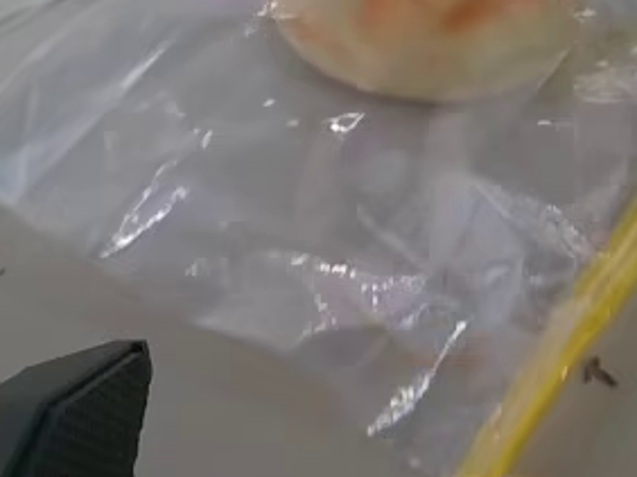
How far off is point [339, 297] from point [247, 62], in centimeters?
The segment joining point [247, 62] and point [339, 297] has a length of 9.8 centimeters.
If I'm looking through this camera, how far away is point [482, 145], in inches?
The distance between the lens and point [482, 145] is 8.7 inches.
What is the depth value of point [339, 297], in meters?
Seen from the camera, point [339, 297] lies at a depth of 0.182 meters.
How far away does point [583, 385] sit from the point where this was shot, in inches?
The camera is separated from point [583, 385] by 6.4 inches.
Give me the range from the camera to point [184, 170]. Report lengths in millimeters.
The depth of point [184, 170] is 214 millimeters.
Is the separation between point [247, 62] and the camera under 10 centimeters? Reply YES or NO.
NO
